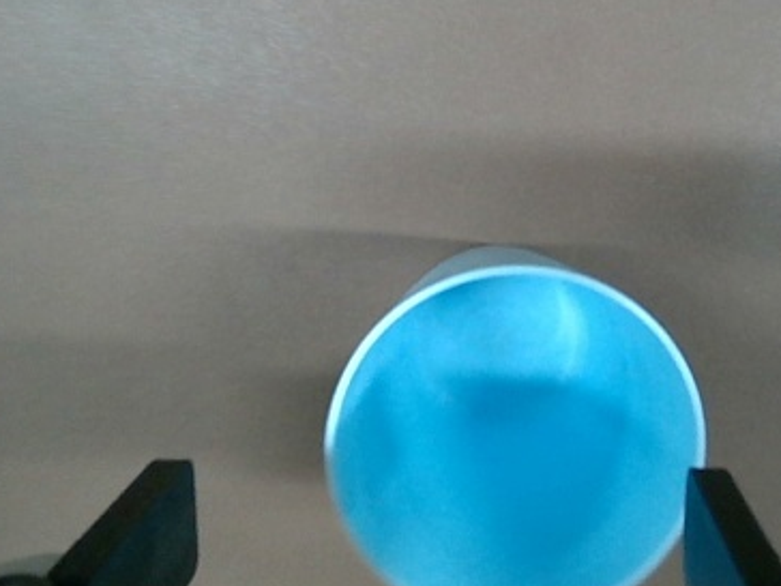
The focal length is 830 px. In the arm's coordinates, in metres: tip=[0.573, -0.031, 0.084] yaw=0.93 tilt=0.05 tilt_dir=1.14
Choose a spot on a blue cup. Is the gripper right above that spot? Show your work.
Blue cup: pixel (518, 426)
Going straight down, the gripper lands at: (444, 384)
Offset right in the picture ≈ 0.022 m
Offset up in the picture ≈ -0.013 m
Picture right, in the arm's axes = (cos(yaw), sin(yaw)) = (cos(0.93), sin(0.93)) = (0.598, 0.802)
Picture up, in the arm's axes = (-sin(yaw), cos(yaw)) = (-0.802, 0.598)
Move = offset right × picture right + offset up × picture up = 0.022 × (0.598, 0.802) + (-0.013) × (-0.802, 0.598) = (0.024, 0.010) m
Goal = tip + move = (0.573, -0.031) + (0.024, 0.010) = (0.597, -0.021) m
Distance to move = √(0.024² + 0.010²) = 0.026 m
Lined up (within 0.02 m)? 0.026 ≥ 0.02, so no
